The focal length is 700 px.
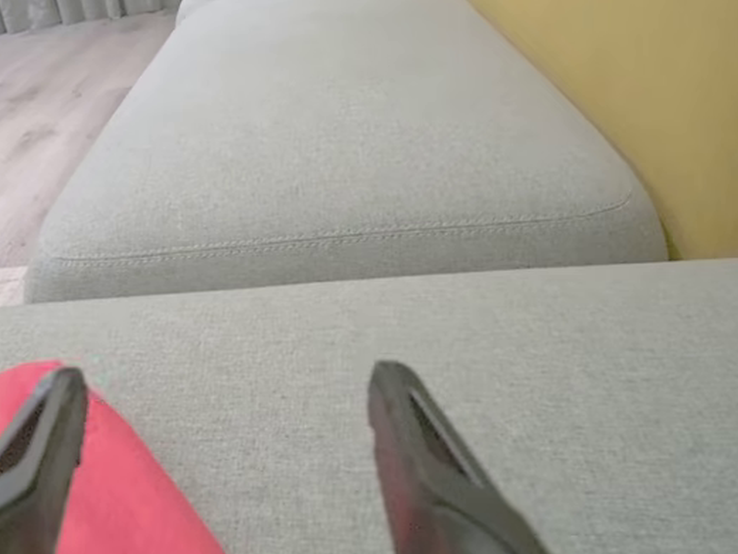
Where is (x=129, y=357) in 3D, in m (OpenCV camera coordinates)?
(-0.132, 0.045, 0.370)

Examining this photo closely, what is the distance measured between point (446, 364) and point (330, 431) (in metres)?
0.075

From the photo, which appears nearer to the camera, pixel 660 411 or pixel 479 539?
pixel 479 539

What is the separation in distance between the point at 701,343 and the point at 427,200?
0.898 ft

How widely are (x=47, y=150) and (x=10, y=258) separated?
2.107ft

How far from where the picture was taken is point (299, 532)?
263mm

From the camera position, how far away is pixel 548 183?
62.7 centimetres

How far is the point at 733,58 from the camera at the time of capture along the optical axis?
0.579 m

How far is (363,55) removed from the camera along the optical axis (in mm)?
927

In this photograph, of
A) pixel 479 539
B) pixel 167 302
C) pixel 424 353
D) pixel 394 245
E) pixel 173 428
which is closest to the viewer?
pixel 479 539

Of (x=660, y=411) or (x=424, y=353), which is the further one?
(x=424, y=353)

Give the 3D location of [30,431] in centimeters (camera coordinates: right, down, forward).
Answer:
(-4.5, 2.1, 8.7)

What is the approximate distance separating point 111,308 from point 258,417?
6.94 inches

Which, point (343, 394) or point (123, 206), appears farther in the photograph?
point (123, 206)

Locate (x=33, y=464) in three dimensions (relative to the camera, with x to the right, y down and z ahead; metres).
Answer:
(-0.041, 0.023, 0.079)

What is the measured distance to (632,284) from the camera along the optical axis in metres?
0.435

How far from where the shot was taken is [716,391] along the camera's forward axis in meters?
0.340

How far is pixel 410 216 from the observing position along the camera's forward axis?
0.596m

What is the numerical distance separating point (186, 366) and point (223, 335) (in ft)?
0.125

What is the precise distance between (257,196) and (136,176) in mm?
136

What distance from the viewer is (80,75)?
8.198 ft

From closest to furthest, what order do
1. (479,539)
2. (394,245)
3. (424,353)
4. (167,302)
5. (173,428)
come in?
(479,539) → (173,428) → (424,353) → (167,302) → (394,245)

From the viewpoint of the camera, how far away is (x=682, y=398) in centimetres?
33.4
